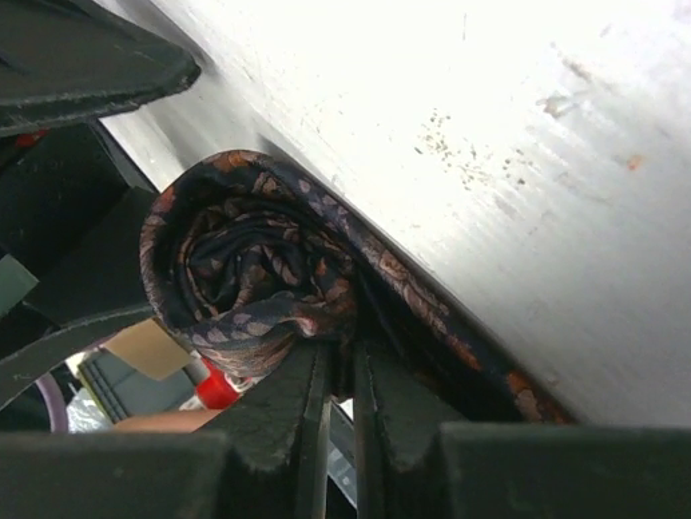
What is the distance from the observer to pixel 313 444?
0.295ft

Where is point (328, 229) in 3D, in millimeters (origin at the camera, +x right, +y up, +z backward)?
(-4, 6, -126)

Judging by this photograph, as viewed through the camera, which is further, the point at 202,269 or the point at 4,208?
the point at 4,208

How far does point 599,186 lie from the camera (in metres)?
0.058

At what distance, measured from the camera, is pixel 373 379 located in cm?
10.3

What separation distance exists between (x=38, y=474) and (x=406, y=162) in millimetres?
67

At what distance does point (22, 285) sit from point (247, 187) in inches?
6.14

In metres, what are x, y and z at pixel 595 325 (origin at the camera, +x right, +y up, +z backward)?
(0.032, -0.008, -0.074)

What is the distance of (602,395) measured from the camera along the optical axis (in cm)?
8.2

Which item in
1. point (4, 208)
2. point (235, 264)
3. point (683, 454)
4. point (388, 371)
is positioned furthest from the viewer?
point (4, 208)

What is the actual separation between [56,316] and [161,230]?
0.094 m

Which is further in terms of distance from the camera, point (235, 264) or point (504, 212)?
point (235, 264)

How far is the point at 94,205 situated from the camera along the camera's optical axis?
22.1 centimetres

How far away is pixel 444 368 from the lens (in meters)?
0.115

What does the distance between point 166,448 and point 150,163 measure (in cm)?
32.5

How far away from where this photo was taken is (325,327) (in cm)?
11.9

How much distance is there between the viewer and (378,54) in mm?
76

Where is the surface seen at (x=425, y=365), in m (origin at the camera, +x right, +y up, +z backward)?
(0.016, -0.022, -0.118)

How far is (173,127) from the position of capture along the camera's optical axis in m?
0.218

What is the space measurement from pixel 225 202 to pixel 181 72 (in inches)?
1.21

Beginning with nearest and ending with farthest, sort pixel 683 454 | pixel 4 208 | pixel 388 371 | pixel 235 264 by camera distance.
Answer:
1. pixel 683 454
2. pixel 388 371
3. pixel 235 264
4. pixel 4 208

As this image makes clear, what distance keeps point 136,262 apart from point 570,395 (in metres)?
0.161

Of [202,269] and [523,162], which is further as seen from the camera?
[202,269]
